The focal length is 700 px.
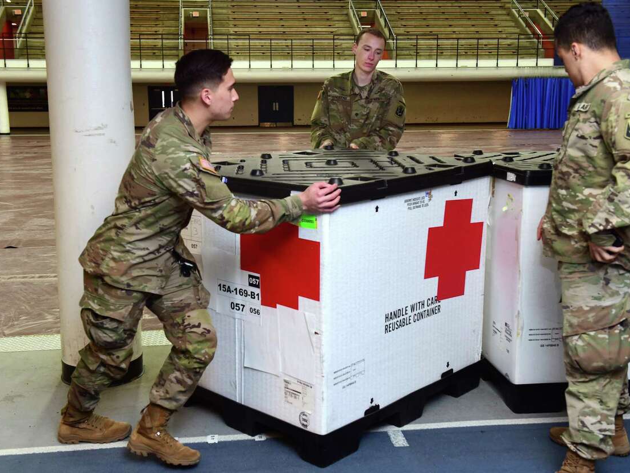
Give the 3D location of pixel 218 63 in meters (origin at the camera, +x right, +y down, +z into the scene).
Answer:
(-0.35, -0.62, 2.52)

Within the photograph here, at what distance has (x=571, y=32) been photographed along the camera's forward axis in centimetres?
242

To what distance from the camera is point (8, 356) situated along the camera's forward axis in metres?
3.90

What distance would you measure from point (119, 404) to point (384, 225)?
5.10 ft

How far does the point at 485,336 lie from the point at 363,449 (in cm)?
99

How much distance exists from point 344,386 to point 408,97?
2482cm

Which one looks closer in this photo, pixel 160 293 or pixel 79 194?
pixel 160 293

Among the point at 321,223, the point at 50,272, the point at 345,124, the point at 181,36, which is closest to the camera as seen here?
the point at 321,223

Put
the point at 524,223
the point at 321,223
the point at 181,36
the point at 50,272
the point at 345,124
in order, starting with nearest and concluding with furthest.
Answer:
1. the point at 321,223
2. the point at 524,223
3. the point at 345,124
4. the point at 50,272
5. the point at 181,36

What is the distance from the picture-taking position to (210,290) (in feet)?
9.81

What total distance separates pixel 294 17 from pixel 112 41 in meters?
25.6

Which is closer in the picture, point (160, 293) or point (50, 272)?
point (160, 293)

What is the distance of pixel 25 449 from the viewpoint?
287cm

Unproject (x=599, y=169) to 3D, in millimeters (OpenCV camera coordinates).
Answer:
(979, -229, 2409)

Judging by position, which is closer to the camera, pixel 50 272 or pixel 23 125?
pixel 50 272

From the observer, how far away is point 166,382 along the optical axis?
2.72 metres

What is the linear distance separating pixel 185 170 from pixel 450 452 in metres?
1.54

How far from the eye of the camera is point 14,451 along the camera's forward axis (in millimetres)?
2851

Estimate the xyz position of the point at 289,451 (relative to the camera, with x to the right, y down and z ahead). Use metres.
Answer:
(-0.10, 0.87, 2.84)

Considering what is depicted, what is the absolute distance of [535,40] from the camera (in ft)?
86.0

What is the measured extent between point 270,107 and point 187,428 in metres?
23.5

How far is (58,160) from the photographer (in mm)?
3340

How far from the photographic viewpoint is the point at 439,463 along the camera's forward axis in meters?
2.75
